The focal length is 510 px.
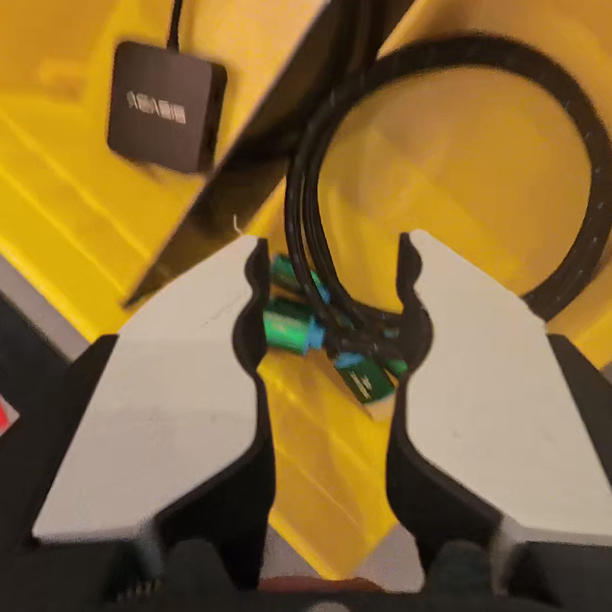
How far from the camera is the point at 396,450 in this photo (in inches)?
2.86

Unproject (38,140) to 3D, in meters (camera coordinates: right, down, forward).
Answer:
(-0.130, -0.082, 0.255)

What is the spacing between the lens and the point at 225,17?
0.25 meters

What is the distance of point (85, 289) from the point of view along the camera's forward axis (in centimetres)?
21.3

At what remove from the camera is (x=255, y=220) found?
268mm

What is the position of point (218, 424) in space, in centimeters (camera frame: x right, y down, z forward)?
(-1.2, 1.7, 7.7)

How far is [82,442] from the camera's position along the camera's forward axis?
75 millimetres

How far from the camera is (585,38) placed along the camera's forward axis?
188mm

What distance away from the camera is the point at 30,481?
0.07 meters

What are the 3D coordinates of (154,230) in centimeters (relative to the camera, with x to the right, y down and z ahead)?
(-7.5, -3.9, 26.0)

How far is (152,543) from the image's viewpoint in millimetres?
65

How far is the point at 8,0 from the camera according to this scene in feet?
0.75
